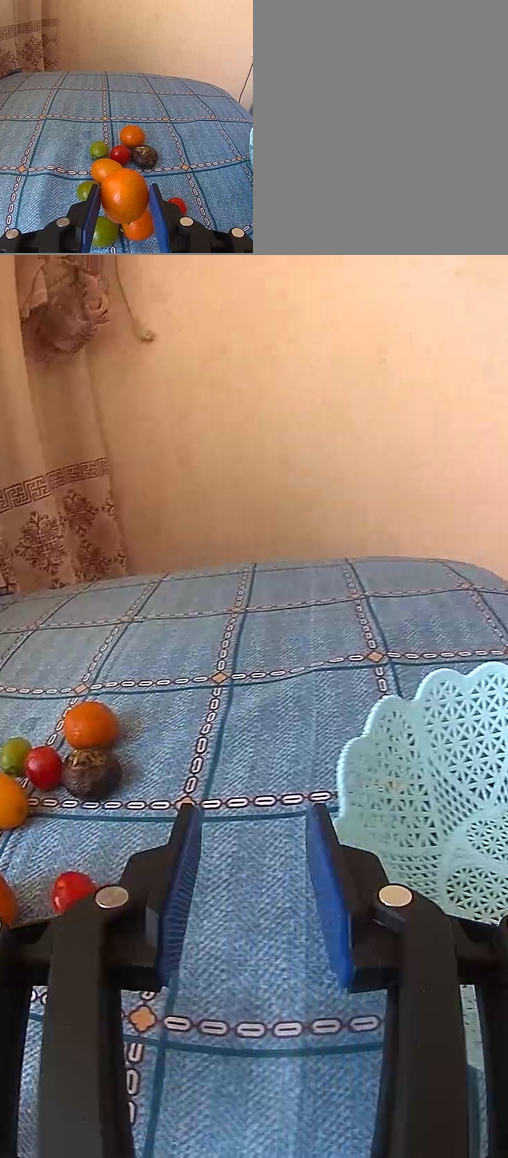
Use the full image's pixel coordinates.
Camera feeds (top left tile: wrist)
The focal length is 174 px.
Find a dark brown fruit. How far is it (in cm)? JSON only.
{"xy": [144, 156], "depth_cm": 25.1}
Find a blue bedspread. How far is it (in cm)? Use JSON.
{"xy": [13, 138], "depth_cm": 26.6}
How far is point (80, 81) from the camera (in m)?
0.46
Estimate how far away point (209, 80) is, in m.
1.18
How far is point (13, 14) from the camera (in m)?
0.40
